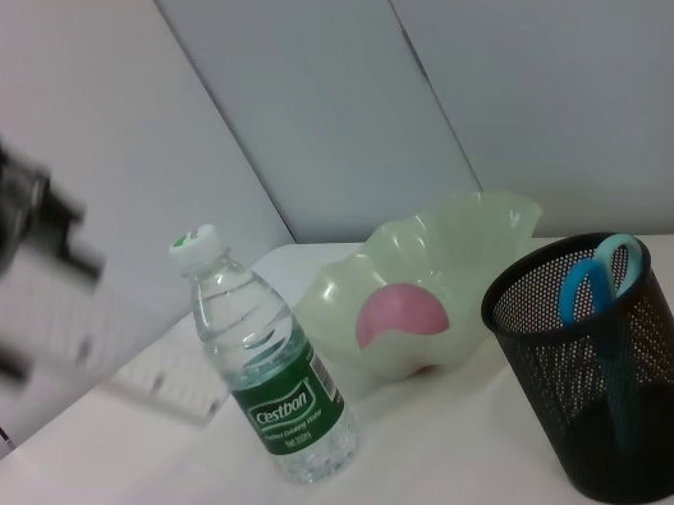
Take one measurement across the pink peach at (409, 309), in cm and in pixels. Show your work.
Actual size ≈ 6.1 cm
Edge pixels: (357, 319), (440, 304)
Size in the image = √((440 - 357)² + (319 - 304)²) = 84 px
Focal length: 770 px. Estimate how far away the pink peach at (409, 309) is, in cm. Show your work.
Depth = focal length × actual size / size in the image = 770 × 6.1 / 84 = 55.9 cm
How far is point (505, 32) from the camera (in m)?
0.576
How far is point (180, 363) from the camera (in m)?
0.809
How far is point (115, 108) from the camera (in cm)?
89.6
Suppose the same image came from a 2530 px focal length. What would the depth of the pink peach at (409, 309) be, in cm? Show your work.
Depth = focal length × actual size / size in the image = 2530 × 6.1 / 84 = 183.7 cm
